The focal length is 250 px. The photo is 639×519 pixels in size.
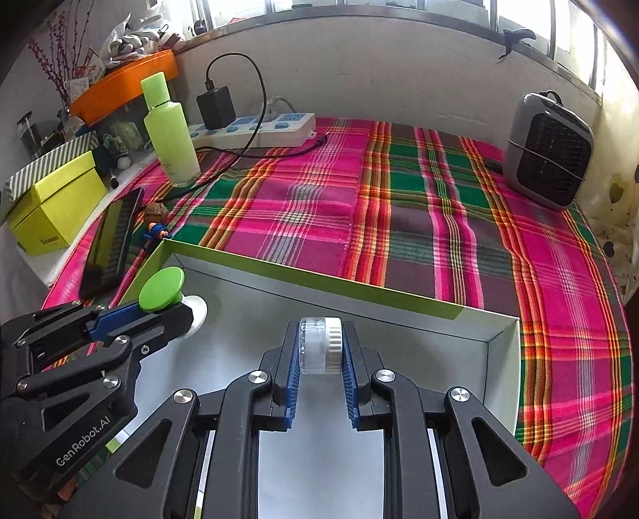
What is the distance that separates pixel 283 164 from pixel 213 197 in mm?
88

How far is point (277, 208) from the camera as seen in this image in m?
0.220

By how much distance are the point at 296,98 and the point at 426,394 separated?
1.696 ft

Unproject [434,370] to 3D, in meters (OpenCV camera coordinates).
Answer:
(0.068, 0.060, 0.124)

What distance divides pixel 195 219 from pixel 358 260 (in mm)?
164

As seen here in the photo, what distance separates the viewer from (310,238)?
0.635ft

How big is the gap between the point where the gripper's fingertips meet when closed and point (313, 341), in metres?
0.027

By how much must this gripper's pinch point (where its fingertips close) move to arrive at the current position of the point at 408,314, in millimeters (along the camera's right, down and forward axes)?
(50, -11, 0)

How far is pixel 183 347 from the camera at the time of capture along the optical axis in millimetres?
145

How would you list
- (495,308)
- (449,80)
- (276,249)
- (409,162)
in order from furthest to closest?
1. (449,80)
2. (409,162)
3. (276,249)
4. (495,308)

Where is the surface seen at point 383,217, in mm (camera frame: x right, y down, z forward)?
(56, -43, 200)

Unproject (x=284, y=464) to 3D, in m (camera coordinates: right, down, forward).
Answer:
(-0.017, 0.105, 0.100)

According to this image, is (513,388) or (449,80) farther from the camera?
(449,80)

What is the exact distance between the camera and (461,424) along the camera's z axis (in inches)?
2.04

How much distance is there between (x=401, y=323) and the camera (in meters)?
0.140

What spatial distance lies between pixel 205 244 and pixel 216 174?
0.389 feet

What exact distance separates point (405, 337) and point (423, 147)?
0.270 metres

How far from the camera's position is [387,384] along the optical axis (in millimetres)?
74

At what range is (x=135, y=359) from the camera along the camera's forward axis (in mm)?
82

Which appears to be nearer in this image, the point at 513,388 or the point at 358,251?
the point at 513,388

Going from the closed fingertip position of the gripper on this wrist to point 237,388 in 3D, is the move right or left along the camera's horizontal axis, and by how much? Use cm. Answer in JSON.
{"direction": "left", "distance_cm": 2.8}

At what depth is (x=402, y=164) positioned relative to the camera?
25.6 cm

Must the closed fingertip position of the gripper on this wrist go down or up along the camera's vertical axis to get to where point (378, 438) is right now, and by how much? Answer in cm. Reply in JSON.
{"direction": "down", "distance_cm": 5.4}

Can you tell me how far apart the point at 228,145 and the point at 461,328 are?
355 millimetres

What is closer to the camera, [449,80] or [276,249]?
[276,249]

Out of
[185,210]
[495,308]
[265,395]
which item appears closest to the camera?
[265,395]

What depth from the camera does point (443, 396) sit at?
0.070 meters
